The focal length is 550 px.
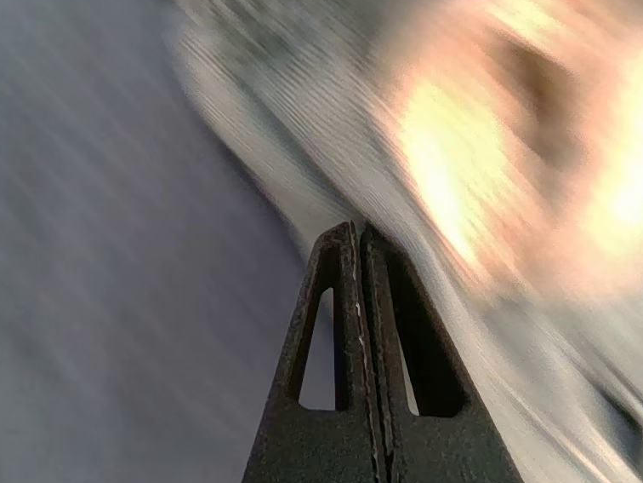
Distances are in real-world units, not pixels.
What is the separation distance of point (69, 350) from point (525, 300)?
11.5cm

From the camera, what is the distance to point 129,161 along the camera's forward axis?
0.130m

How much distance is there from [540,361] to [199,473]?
0.095m

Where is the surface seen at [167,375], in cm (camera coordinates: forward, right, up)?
(12.8, -3.6, -3.1)

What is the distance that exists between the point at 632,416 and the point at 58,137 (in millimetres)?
173

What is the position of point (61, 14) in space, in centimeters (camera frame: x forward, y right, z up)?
(12.6, -6.0, 5.2)

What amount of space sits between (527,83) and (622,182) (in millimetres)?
37

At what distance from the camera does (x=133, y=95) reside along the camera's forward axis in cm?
13.1

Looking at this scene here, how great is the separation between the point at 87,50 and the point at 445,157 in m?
0.089

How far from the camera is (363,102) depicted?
13.7cm

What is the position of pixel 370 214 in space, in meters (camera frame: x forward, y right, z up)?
(0.131, 0.011, 0.006)

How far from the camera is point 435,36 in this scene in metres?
0.141

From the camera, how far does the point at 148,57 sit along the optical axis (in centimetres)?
13.3

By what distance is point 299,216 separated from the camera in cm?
13.7

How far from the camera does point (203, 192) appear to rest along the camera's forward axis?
135 millimetres

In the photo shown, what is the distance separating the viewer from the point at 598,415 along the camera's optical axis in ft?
0.522

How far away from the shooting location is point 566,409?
15.5 centimetres
